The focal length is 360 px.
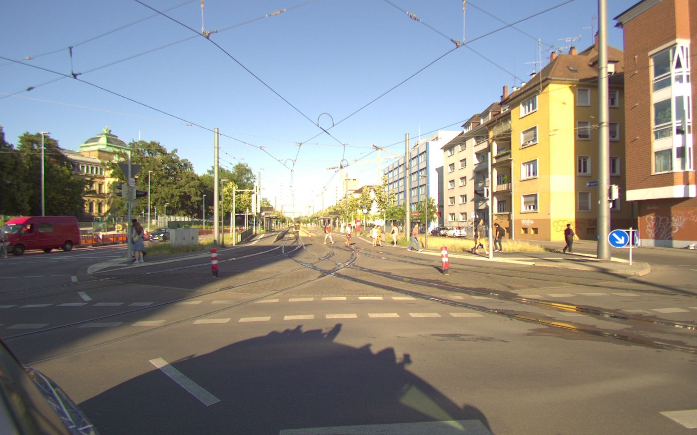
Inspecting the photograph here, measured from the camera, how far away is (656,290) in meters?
8.44

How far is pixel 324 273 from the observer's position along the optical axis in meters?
12.0

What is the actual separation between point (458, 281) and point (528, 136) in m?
33.3

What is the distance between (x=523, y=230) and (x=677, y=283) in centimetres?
3080

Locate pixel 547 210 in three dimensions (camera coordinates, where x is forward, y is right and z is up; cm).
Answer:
(3453, 1950, 59)

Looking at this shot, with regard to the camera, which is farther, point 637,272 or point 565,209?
point 565,209

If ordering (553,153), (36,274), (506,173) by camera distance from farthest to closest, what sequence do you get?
(506,173) > (553,153) > (36,274)

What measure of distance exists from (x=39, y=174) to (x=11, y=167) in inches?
216

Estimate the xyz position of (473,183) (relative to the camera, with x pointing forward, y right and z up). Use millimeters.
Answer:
(53751, 19403, 4656)

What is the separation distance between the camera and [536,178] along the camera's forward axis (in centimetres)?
3606

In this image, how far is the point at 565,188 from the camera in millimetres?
34214

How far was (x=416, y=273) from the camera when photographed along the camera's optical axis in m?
11.5

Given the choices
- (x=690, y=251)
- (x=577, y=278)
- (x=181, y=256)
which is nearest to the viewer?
(x=577, y=278)

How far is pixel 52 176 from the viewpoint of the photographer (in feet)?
214

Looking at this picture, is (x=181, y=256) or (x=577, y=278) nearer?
(x=577, y=278)

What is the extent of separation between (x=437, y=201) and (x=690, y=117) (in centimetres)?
4504

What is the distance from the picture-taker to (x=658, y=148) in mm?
24665

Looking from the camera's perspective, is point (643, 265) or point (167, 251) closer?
point (643, 265)

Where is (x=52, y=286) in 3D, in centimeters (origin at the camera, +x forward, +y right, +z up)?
(978, -784, -184)

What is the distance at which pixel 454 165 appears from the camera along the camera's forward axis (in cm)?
6002

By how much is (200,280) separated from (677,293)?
1193cm

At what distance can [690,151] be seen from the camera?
76.0 feet

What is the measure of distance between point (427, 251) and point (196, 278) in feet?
48.4
